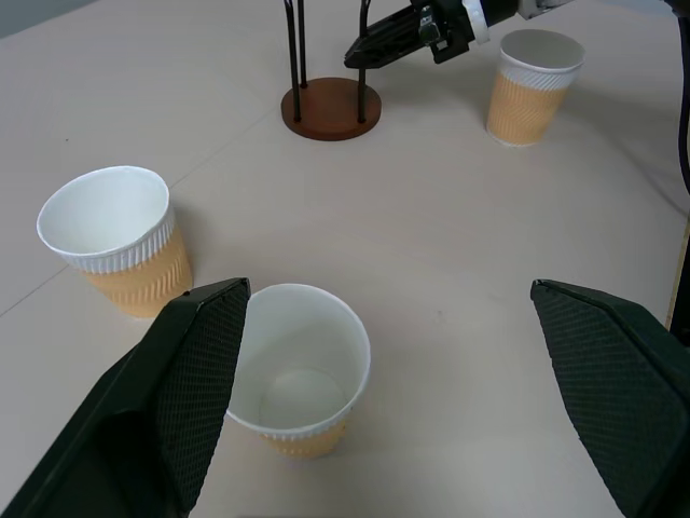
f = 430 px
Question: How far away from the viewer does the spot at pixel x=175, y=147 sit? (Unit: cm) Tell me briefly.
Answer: Around 42.1 centimeters.

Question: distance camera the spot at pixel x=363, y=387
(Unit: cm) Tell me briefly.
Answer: Maybe 17.3 centimeters.

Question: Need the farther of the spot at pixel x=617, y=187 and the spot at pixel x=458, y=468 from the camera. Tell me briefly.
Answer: I think the spot at pixel x=617, y=187.

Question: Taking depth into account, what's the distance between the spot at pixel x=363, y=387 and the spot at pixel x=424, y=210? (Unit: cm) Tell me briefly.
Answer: Best guess: 21.8 centimeters.

